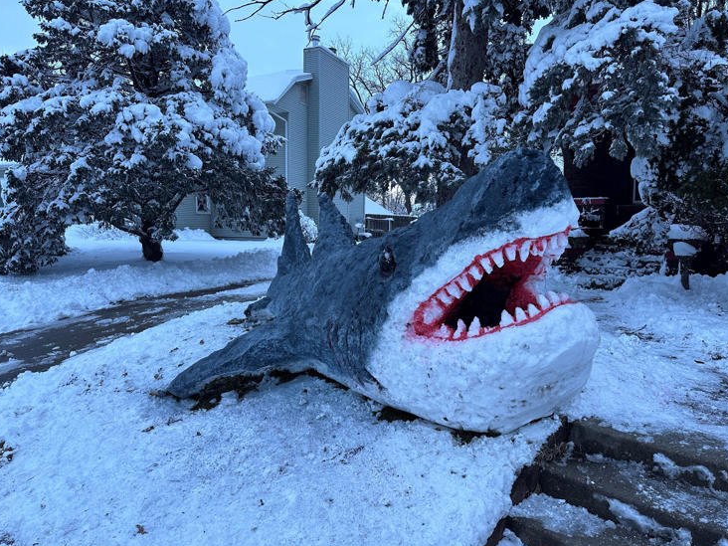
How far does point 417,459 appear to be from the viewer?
229 cm

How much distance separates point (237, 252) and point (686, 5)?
1168 cm

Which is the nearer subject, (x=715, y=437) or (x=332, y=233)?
(x=715, y=437)

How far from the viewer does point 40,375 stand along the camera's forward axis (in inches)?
152

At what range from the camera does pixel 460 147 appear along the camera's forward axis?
624cm

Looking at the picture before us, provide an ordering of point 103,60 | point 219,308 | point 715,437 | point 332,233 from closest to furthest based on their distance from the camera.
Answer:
1. point 715,437
2. point 332,233
3. point 219,308
4. point 103,60

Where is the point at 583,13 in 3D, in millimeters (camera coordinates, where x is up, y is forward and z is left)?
(2895, 4998, -2446)

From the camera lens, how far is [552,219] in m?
1.87

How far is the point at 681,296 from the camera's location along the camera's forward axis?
5.07 metres

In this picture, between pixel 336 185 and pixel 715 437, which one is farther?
pixel 336 185

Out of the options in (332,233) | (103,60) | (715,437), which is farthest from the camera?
(103,60)

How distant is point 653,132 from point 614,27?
102 cm

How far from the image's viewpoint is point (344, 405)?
9.40 ft

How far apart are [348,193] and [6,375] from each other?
4644mm

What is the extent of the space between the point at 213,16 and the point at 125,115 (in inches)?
140

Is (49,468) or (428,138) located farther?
(428,138)

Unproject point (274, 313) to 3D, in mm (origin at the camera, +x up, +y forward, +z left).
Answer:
(-416, 4628, 908)

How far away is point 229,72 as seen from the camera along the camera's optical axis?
9423 mm

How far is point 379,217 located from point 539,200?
82.4 ft

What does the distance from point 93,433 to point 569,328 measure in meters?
2.83

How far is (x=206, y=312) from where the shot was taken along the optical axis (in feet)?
18.7

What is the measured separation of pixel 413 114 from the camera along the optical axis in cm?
577

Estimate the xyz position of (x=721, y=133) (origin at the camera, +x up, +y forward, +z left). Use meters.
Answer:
(1.49, 4.79, -3.82)
